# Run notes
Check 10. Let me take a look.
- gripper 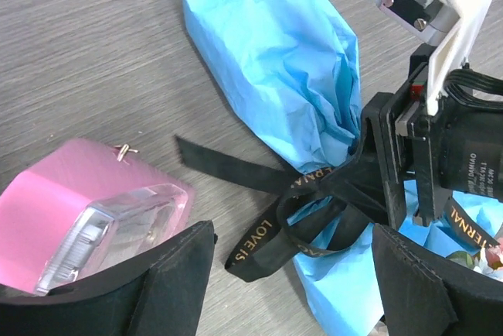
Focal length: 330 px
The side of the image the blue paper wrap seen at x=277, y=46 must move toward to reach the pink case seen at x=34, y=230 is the left.
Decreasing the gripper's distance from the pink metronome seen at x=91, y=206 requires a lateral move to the left.
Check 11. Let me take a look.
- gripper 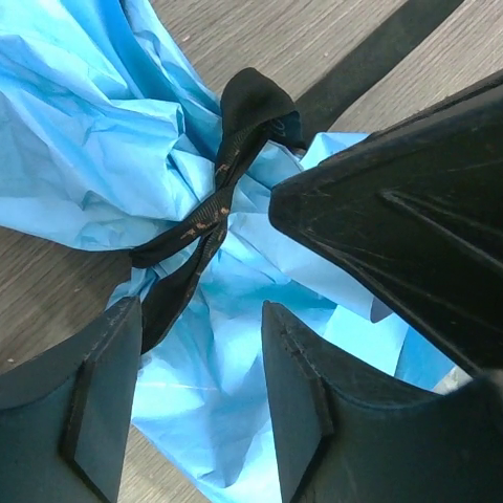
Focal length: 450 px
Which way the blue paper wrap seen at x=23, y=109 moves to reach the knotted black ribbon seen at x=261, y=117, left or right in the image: right.
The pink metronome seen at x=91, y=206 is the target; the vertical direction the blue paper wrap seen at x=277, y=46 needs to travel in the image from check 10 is down.
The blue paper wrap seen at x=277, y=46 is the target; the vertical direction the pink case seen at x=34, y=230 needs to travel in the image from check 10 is up.
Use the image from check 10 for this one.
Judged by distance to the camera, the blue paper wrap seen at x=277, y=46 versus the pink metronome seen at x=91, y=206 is farther.
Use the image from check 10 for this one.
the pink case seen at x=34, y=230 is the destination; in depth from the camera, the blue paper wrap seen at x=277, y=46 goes closer
